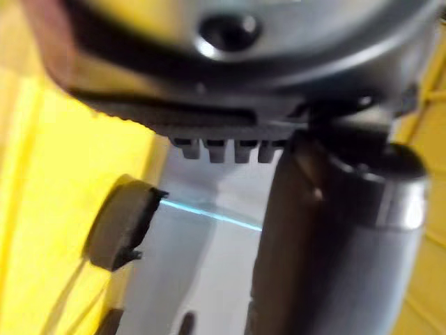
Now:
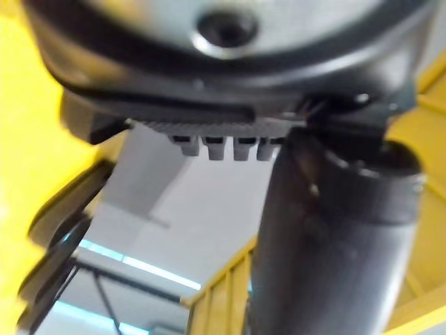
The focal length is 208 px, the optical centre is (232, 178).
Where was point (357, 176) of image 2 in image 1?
on the gripper
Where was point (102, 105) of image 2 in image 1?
on the gripper
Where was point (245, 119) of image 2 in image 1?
on the gripper
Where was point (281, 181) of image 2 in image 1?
on the gripper
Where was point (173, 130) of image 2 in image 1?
on the gripper
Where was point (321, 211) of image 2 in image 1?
on the gripper
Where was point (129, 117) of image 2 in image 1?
on the gripper
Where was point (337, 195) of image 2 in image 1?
on the gripper
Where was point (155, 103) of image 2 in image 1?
on the gripper
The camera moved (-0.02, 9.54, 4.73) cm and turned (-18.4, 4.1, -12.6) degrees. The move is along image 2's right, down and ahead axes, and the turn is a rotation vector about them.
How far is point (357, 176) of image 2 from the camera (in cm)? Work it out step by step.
Match in image 1: it moves with the camera, so can't triangulate
Depth by eye: about 4.1 cm
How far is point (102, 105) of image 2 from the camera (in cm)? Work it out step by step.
Match in image 1: it moves with the camera, so can't triangulate
Depth by eye: about 5.5 cm
